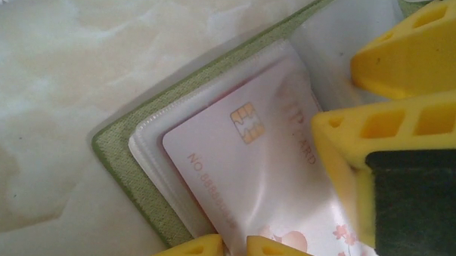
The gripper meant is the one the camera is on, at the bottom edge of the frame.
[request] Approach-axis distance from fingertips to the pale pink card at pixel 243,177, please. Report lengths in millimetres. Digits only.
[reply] 13
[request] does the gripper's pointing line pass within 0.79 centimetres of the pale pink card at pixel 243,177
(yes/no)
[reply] no
